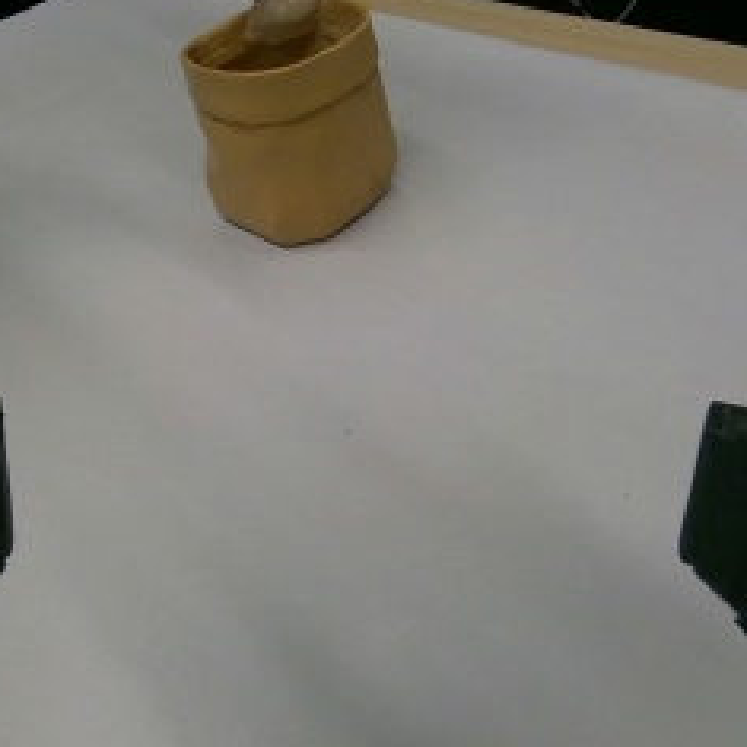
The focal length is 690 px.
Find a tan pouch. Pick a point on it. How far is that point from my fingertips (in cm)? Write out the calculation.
Where the fingertips would meet: pixel (330, 405), depth ≈ 11.2 cm
Tan pouch: pixel (294, 109), depth ≈ 25.3 cm
Ahead = object depth − fingertip depth = 25.3 − 11.2 = 14.1 cm
Right of the fingertips ≈ -0.2 cm
Down from the fingertips ≈ -10.0 cm
Distance = √(ahead² + right² + down²) = √(14.1² + (-0.2)² + (-10.0)²) = 17.3 cm
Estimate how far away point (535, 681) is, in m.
0.163
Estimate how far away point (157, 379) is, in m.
0.255
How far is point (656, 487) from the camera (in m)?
0.192
